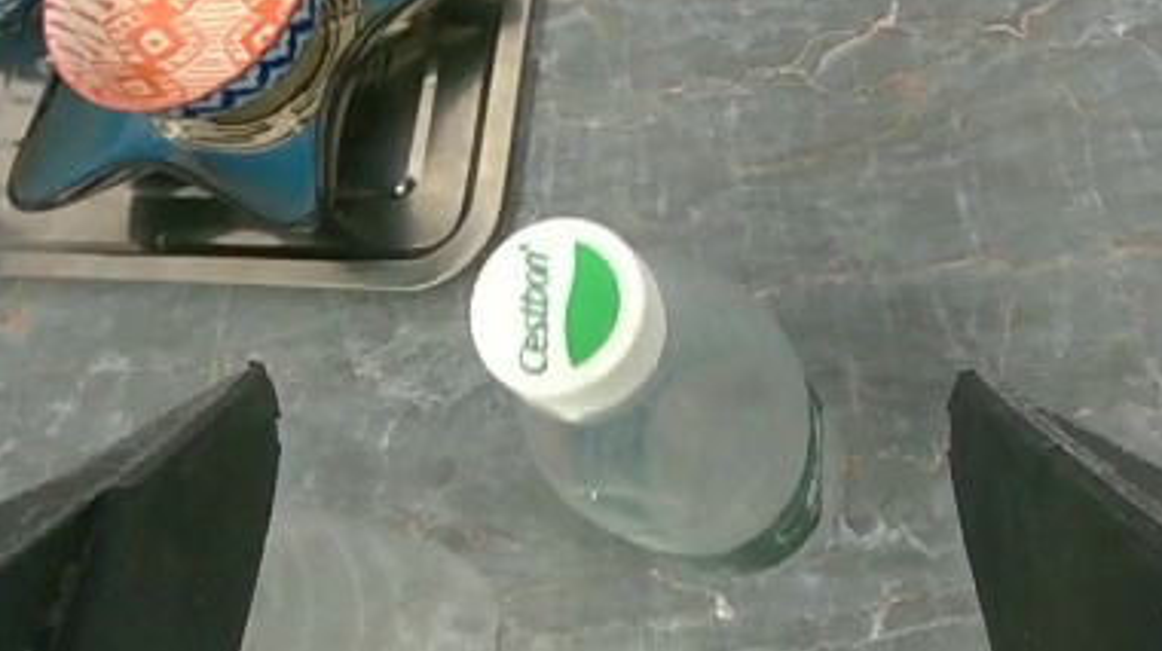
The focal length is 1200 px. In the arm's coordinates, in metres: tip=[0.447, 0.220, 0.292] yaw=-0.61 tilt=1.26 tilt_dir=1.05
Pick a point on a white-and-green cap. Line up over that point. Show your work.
White-and-green cap: pixel (567, 319)
Where the gripper would land: (835, 596)
Gap right in the image: about -0.019 m
Gap up in the image: about 0.026 m
Image right, in the arm's axes = (cos(yaw), sin(yaw)) = (cos(-0.61), sin(-0.61)) = (0.820, -0.573)
Image up, in the arm's axes = (-sin(yaw), cos(yaw)) = (0.573, 0.820)
Move = gap right * image right + gap up * image up = -0.019 * (0.820, -0.573) + 0.026 * (0.573, 0.820) = (-0.001, 0.032) m
Goal = tip + move = (0.447, 0.220) + (-0.001, 0.032) = (0.446, 0.252) m
Length of the move = sqrt((-0.001)^2 + 0.032^2) = 0.032 m
Already lined up (within 0.02 m)? 0.032 >= 0.02, so no
